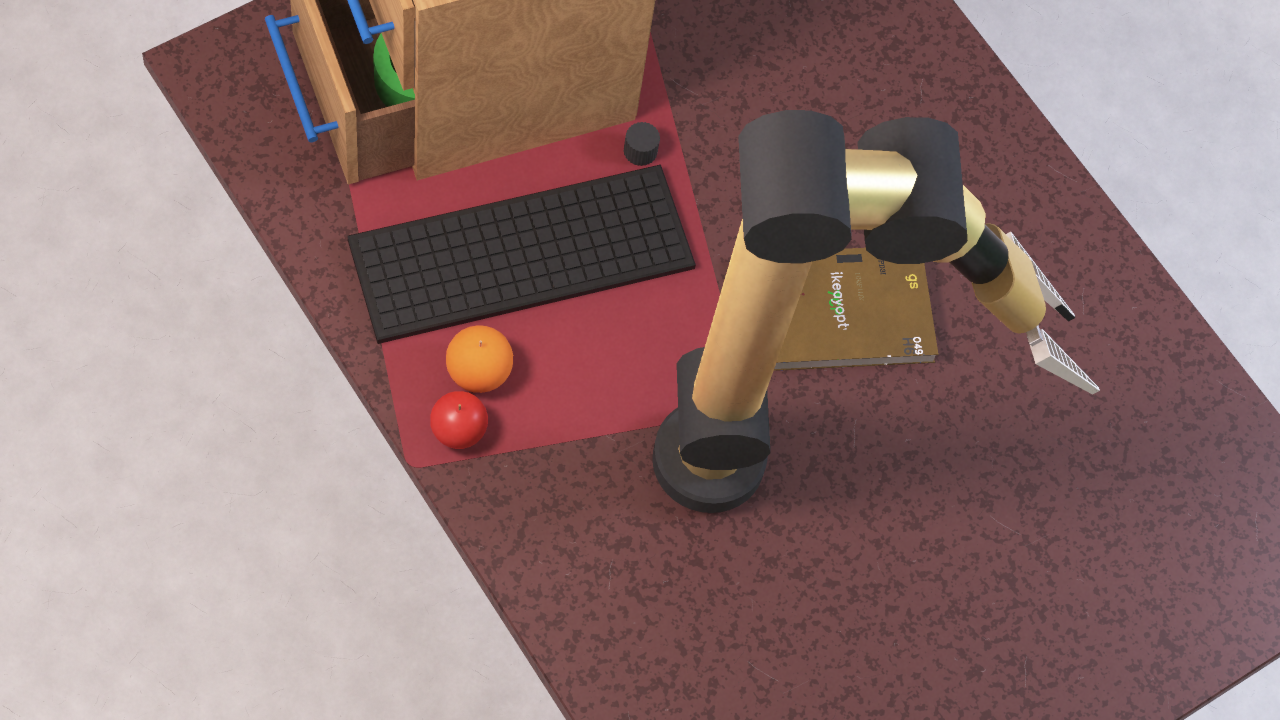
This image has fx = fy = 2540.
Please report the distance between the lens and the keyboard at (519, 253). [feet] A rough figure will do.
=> 9 ft
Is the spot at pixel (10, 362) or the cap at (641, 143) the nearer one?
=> The cap at (641, 143)
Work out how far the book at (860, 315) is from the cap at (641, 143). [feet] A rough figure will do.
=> 1 ft
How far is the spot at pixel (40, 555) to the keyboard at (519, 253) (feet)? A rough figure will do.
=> 3 ft
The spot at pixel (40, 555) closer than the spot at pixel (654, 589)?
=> No
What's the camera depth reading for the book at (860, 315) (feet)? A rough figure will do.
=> 9 ft
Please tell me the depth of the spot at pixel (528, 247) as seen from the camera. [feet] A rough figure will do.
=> 9 ft
